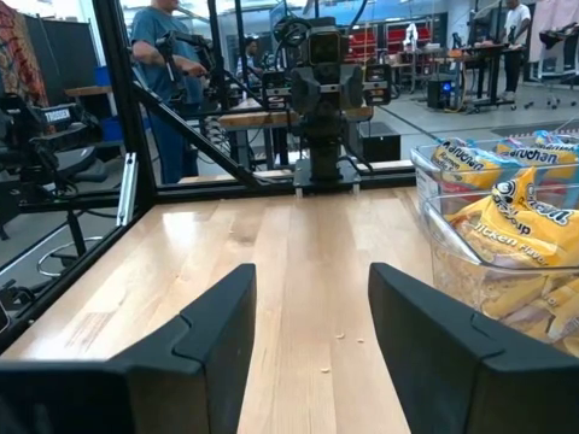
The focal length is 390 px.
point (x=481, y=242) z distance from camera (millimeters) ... 321
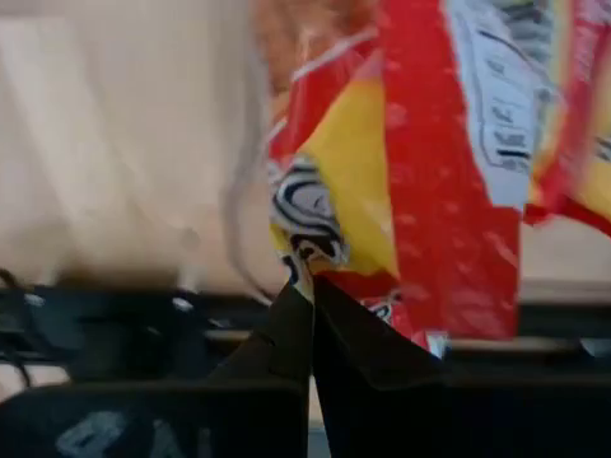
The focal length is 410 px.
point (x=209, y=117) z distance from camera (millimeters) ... 219
